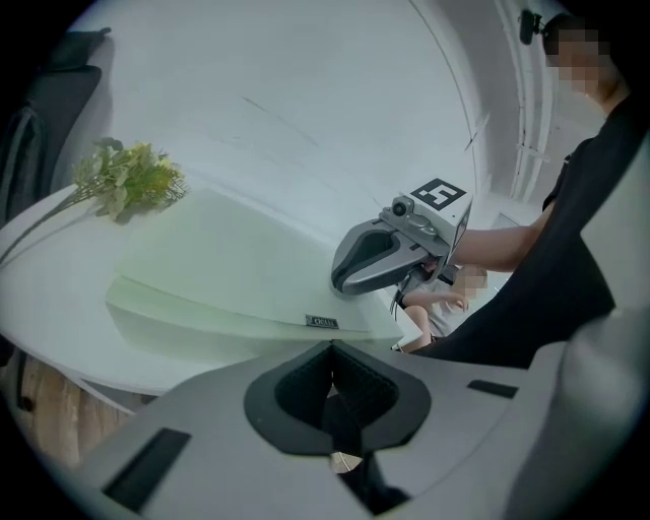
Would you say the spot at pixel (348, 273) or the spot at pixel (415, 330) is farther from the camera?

the spot at pixel (415, 330)

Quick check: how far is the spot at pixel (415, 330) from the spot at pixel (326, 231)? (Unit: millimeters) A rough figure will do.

605 millimeters

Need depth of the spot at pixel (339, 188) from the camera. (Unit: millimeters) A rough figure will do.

679 millimeters

